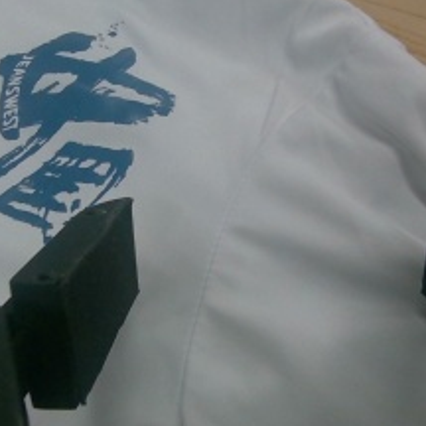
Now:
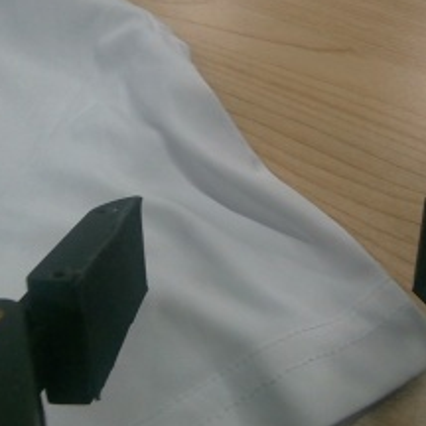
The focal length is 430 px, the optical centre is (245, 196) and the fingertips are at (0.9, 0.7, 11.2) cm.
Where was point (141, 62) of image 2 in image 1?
[363, 63]
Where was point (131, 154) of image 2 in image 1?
[357, 169]
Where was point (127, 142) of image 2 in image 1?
[353, 155]
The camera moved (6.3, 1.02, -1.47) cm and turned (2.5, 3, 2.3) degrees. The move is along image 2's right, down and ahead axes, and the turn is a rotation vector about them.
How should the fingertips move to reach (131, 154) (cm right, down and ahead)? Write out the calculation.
Same point in image 1: (357, 169)
Lens distortion: small
Without the rotation = (357, 169) rotated by (-2.5, -3, -2.3) degrees = (332, 184)
Shift in x = 332 - 131 = 201 px
Pixels from centre = 332 - 245 = 87 px
Depth = (focal length · move right - pixels from centre · move ahead) / shift = (430 · 6.3 - 87 · (-1.47)) / 201 = (2709 - (-127.89)) / 201 = 2836.89 / 201 = 14.1 cm
Right of the camera = (x - centre x) · depth / focal length = (131 - 245) · 14.1 / 430 = -3.7 cm
Down from the camera = (y - centre y) · depth / focal length = (154 - 196) · 14.1 / 430 = -1.4 cm
Offset = (right, down, depth) - fingertips = (-3.7, -1.4, 14.1) - (0.9, 0.7, 11.2) = (-4.6, -2.1, 2.9) cm
Would the fingertips close on that exact spot? no
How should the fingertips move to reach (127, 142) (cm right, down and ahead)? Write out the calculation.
Same point in image 1: (353, 155)
Lens distortion: small
Without the rotation = (353, 155) rotated by (-2.5, -3, -2.3) degrees = (328, 170)
Shift in x = 328 - 127 = 201 px
Pixels from centre = 328 - 245 = 83 px
Depth = (focal length · move right - pixels from centre · move ahead) / shift = (430 · 6.3 - 83 · (-1.47)) / 201 = (2709 - (-122.01)) / 201 = 2831.01 / 201 = 14.1 cm
Right of the camera = (x - centre x) · depth / focal length = (127 - 245) · 14.1 / 430 = -3.9 cm
Down from the camera = (y - centre y) · depth / focal length = (142 - 196) · 14.1 / 430 = -1.8 cm
Offset = (right, down, depth) - fingertips = (-3.9, -1.8, 14.1) - (0.9, 0.7, 11.2) = (-4.8, -2.5, 2.9) cm
Would the fingertips close on that exact spot? no
